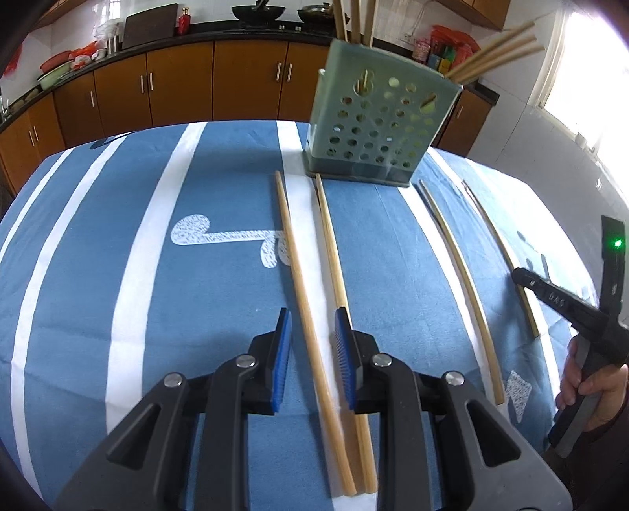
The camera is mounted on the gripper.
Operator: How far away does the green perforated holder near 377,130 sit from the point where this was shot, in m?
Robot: 0.199
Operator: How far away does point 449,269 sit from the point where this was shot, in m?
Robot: 0.196
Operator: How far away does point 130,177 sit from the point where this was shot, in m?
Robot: 0.193
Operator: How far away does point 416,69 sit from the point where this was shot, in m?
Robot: 0.142
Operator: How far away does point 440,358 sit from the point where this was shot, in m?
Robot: 0.142
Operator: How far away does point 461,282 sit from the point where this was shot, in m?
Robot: 0.189
